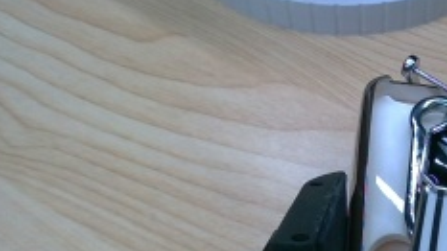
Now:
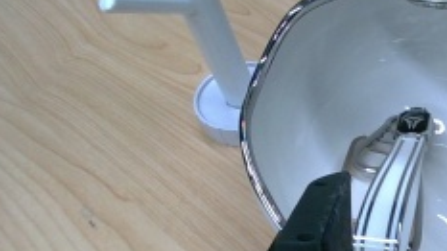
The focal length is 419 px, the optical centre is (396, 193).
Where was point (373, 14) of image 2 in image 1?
out of view
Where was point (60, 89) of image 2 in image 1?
out of view
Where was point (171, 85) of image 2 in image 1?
out of view
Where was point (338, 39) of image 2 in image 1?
out of view
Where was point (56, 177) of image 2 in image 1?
out of view
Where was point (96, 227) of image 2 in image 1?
out of view
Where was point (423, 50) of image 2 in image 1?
out of view
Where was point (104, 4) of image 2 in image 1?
out of view
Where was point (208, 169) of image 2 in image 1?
out of view
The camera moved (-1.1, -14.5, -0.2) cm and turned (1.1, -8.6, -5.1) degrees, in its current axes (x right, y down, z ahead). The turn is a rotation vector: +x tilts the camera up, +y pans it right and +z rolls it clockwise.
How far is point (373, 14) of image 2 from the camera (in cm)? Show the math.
Match in image 1: out of view, so can't triangulate
Depth ≈ 17.1 cm
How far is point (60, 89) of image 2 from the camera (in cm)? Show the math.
Match in image 1: out of view, so can't triangulate
Depth ≈ 28.6 cm
